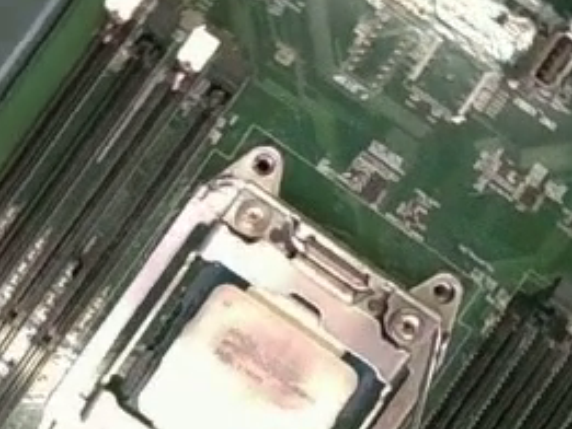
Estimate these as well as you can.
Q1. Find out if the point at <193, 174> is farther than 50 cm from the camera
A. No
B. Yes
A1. A

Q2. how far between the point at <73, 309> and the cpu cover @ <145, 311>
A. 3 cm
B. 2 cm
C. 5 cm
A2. B

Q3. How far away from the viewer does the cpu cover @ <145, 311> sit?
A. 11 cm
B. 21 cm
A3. B

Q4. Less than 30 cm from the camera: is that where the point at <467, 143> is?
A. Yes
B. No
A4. A

